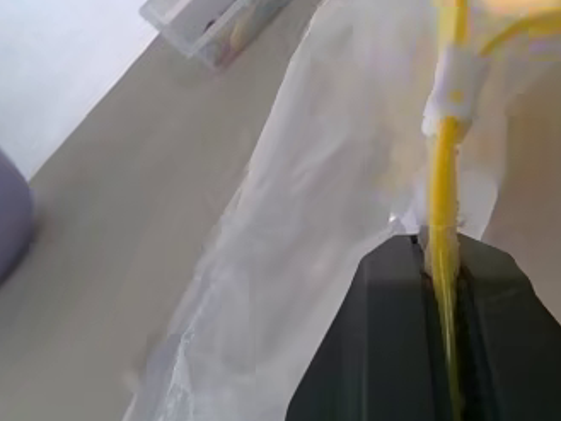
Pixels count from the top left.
Prompt: does the camera sit more than 90 centimeters from the spot at pixel (55, 253)
Response: no

Prompt: Let me know the depth of the spot at pixel (52, 80).
Response: 85.9 centimeters

Prompt: At what distance from the camera does the spot at pixel (213, 29) appear?
Response: 46.1 centimeters

Prompt: How far off is the spot at pixel (560, 346) from whoever took this picture?
Response: 6.6 centimeters

Prompt: Determine the additional camera distance of the spot at pixel (11, 41) over the spot at pixel (277, 28).
Response: 35.8 centimeters

